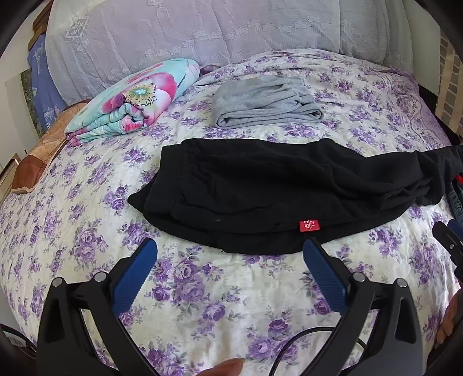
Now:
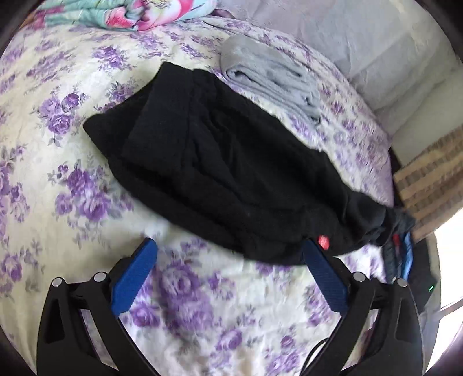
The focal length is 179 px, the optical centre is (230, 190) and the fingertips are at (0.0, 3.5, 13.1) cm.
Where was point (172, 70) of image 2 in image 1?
[167, 150]
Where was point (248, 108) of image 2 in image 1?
[227, 147]
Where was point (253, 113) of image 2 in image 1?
[232, 149]
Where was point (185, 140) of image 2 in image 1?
[175, 190]
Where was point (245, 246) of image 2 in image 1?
[218, 243]
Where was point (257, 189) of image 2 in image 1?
[231, 202]
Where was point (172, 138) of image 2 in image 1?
[168, 192]
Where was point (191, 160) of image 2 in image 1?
[179, 200]
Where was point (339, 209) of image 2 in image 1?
[331, 187]
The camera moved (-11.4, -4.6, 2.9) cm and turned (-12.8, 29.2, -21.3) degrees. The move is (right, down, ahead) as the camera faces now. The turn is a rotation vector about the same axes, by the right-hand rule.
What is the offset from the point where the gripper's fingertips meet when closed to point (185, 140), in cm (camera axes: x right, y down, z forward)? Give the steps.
In image 1: (175, 190)
Lens distortion: small
Without the rotation = (175, 190) rotated by (12.8, -29.2, 21.3) degrees = (54, 90)
Parallax in x = 54 - 185 = -131 px
Pixels from centre = 54 - 230 = -176 px
Depth = (focal length * move right - pixels from centre * move ahead) / parallax = (179 * (-11.4) - (-176) * 2.9) / (-131) = (-2040.6 - (-510.4)) / (-131) = -1530.2 / (-131) = 11.7 cm
Right of the camera = (x - centre x) * depth / focal length = (185 - 230) * 11.7 / 179 = -2.9 cm
Down from the camera = (y - centre y) * depth / focal length = (140 - 190) * 11.7 / 179 = -3.3 cm
From the fingertips = (right, down, depth) - fingertips = (-2.9, -3.3, 11.7) - (0.0, 3.5, 13.1) = (-2.9, -6.8, -1.4) cm
Would the fingertips close on that exact spot? no
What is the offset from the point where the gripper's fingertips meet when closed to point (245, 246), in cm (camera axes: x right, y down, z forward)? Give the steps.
In image 1: (218, 243)
Lens distortion: small
Without the rotation = (218, 243) rotated by (12.8, -29.2, 21.3) degrees = (103, 180)
Parallax in x = 103 - 245 = -142 px
Pixels from centre = 103 - 230 = -127 px
Depth = (focal length * move right - pixels from centre * move ahead) / parallax = (179 * (-11.4) - (-127) * 2.9) / (-142) = (-2040.6 - (-368.3)) / (-142) = -1672.3 / (-142) = 11.8 cm
Right of the camera ~ 1.1 cm
Down from the camera ~ 3.9 cm
From the fingertips = (right, down, depth) - fingertips = (1.1, 3.9, 11.8) - (0.0, 3.5, 13.1) = (1.1, 0.4, -1.3) cm
Would the fingertips close on that exact spot? yes
